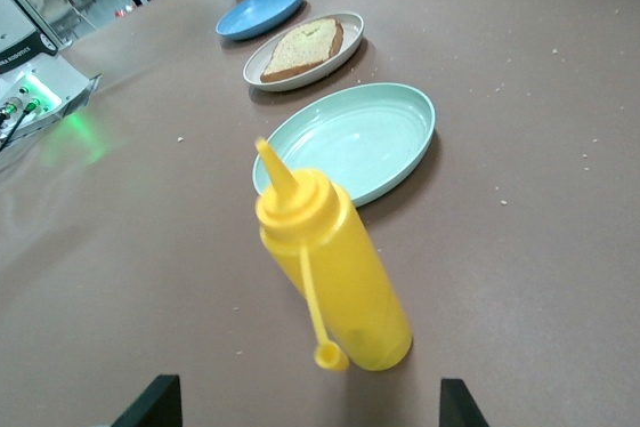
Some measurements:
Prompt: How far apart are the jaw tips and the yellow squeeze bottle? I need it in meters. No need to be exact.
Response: 0.06m, roughly.

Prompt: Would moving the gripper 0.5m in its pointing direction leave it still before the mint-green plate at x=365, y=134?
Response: nope

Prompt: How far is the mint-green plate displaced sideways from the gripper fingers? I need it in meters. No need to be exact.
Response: For the mint-green plate: 0.04m right.

